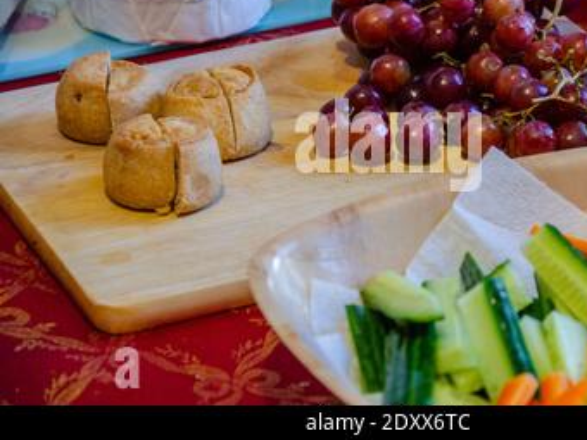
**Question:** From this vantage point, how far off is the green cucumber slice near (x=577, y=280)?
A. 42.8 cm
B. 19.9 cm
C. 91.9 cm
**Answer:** C. 91.9 cm

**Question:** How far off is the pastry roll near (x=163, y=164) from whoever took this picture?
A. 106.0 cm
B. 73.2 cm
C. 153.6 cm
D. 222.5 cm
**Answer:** A. 106.0 cm

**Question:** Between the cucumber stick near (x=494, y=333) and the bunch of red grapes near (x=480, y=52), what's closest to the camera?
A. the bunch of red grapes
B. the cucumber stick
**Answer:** B. the cucumber stick

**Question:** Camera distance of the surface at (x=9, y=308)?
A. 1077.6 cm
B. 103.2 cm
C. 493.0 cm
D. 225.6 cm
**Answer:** B. 103.2 cm

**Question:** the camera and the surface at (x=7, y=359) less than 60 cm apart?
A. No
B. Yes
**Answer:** A. No

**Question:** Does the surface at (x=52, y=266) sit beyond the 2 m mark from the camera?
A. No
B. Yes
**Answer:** A. No

